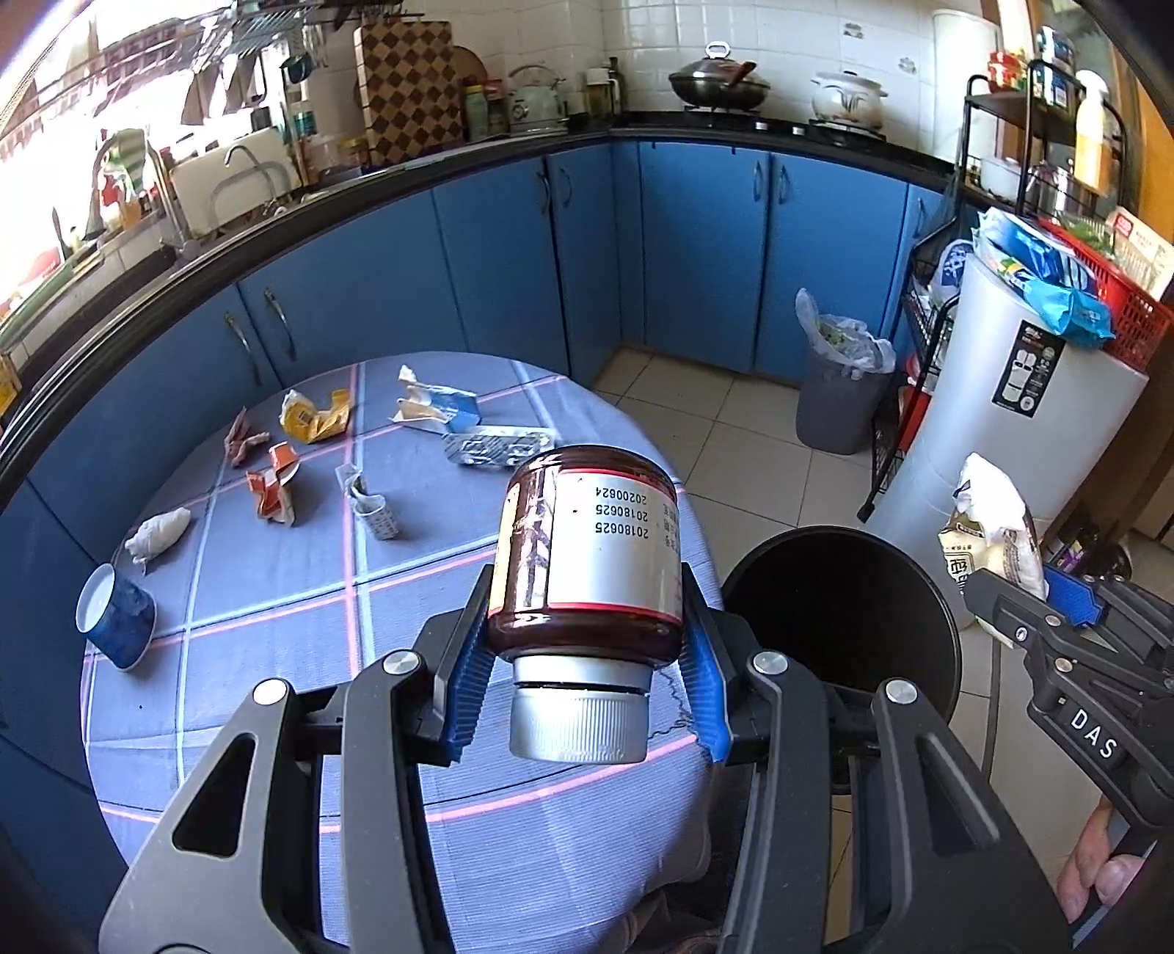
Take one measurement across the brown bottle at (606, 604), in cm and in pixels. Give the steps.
Physical size ≈ 4.1 cm
Endpoints: (490, 597), (681, 610)
Size in the image = sqrt((681 - 490)^2 + (610 - 597)^2) = 191 px
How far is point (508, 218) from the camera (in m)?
0.833
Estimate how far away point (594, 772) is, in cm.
18.1
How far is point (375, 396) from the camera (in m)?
0.415
